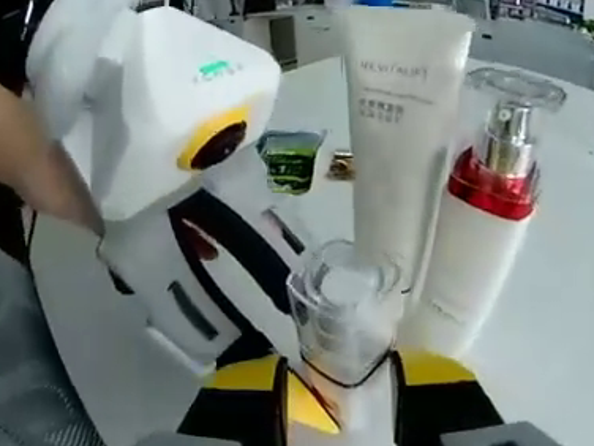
> Would you say the red-collared pump bottle at (485,225) sits under 30 cm away from the camera?
Yes.
> i need the depth for the white tube at (398,130)
Answer in cm. Roughly is fine.
Approximately 14 cm.
> What distance separates the surface at (487,370) from the camera (cm)? Roughly is fine.
Approximately 17 cm.
> What distance separates the surface at (577,277) from the camera (cm)? Roughly is fine.
Approximately 20 cm.
> What's the camera's distance to the surface at (435,334) (cm)? Roughly is fine.
Approximately 17 cm.
> Tell me how far into the scene the surface at (161,261) sits, measured from the camera. Answer in cm. Roughly is fine.
Approximately 12 cm.
> Would you say the surface at (409,103) lies more than 5.7 cm from where the camera is?
Yes.
